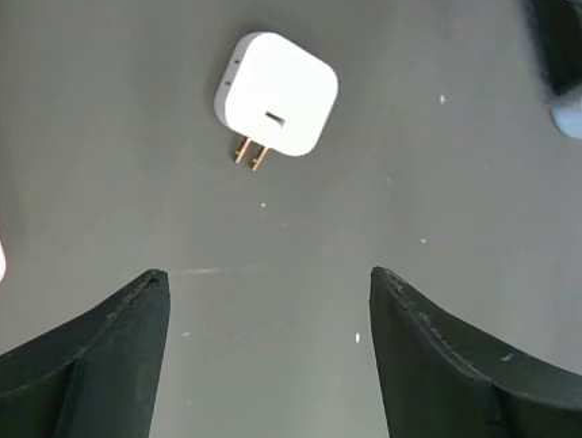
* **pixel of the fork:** Fork not found
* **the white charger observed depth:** 29.5 cm
